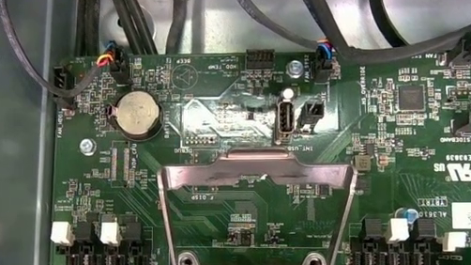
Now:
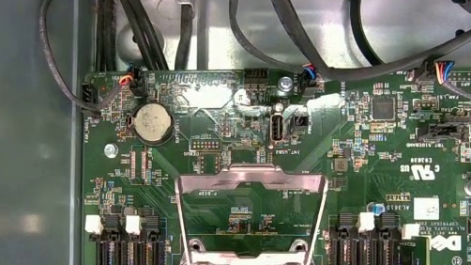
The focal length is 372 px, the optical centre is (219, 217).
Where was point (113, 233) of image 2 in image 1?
[86, 244]
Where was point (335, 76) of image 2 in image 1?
[355, 57]
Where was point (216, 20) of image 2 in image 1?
[213, 1]
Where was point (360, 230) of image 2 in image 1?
[391, 241]
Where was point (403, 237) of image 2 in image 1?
[445, 249]
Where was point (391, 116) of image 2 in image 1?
[421, 106]
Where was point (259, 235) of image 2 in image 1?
[265, 248]
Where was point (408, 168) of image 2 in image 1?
[444, 167]
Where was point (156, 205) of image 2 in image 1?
[140, 212]
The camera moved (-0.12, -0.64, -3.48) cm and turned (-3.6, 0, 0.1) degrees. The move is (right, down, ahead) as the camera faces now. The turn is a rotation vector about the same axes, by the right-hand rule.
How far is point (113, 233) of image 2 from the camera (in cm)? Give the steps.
Same point in image 1: (86, 244)
Lens distortion: small
With the camera's turn undone = (86, 244) rotated by (3.6, 0, -0.1) degrees = (86, 221)
Disparity in x = 86 − 113 = -27 px
Pixels from centre = 86 − 219 = -133 px
Depth = (focal length × move right − pixels from centre × move ahead) ÷ disparity = (372 × (-0.12) − (-133) × (-3.48)) ÷ (-27) = (-44.64 − 462.84) ÷ (-27) = -507.48 ÷ (-27) = 18.8 cm
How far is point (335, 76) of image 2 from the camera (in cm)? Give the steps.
Same point in image 1: (355, 57)
Lens distortion: small
With the camera's turn undone = (355, 57) rotated by (3.6, 0, -0.1) degrees = (359, 28)
Disparity in y = 28 − 76 = -48 px
Pixels from centre = 28 − 217 = -189 px
Depth = (focal length × move down − pixels from centre × move ahead) ÷ disparity = (372 × (-0.64) − (-189) × (-3.48)) ÷ (-48) = (-238.08 − 657.72) ÷ (-48) = -895.8 ÷ (-48) = 18.7 cm
